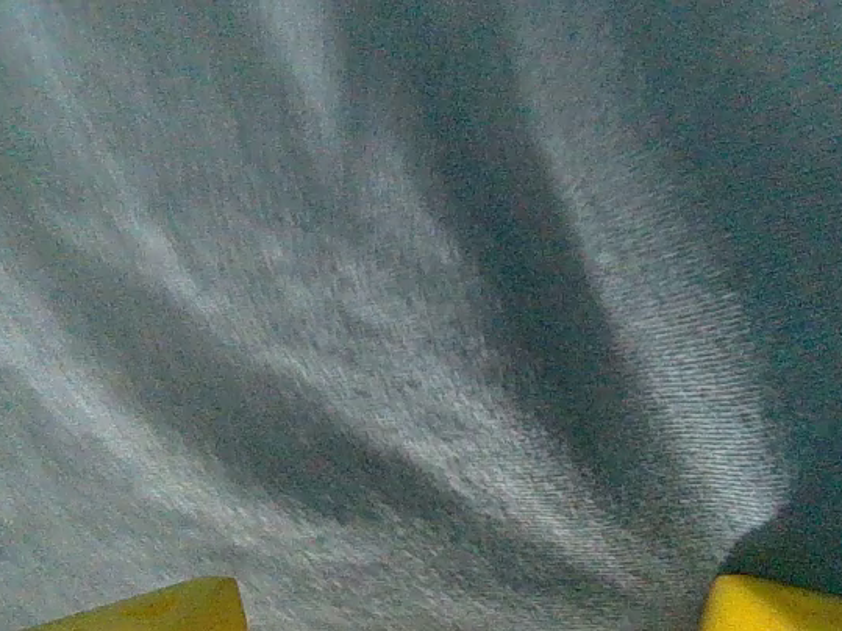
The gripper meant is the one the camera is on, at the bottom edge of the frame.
My fingers reach the cloth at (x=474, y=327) once I move 0.1 centimeters to the left, 3.9 centimeters up and 1.7 centimeters forward.
